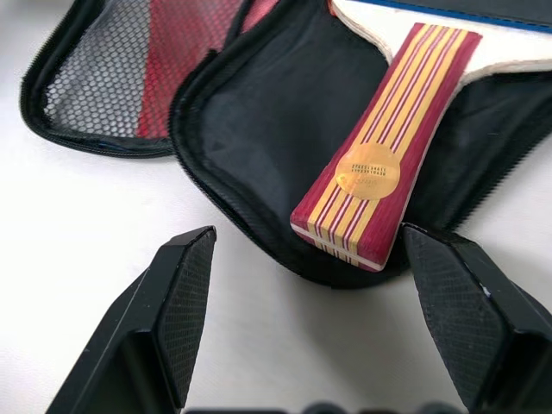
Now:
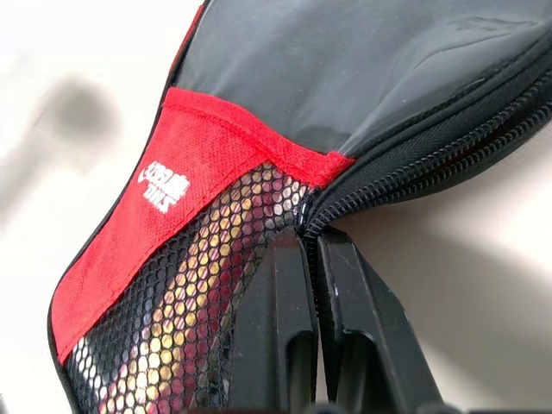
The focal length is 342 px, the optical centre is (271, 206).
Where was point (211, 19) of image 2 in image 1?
out of view
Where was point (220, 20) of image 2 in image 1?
out of view
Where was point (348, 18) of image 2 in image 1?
out of view
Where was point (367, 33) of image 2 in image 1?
out of view
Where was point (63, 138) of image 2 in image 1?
out of view
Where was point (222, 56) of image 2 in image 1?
out of view
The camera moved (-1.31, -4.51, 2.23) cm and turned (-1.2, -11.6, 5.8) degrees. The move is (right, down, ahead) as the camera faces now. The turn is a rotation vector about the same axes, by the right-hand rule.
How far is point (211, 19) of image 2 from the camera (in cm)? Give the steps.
Same point in image 1: out of view, so can't triangulate
Depth by eye ≈ 16.3 cm
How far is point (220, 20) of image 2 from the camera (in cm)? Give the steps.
Same point in image 1: out of view, so can't triangulate
Depth by eye ≈ 15.9 cm
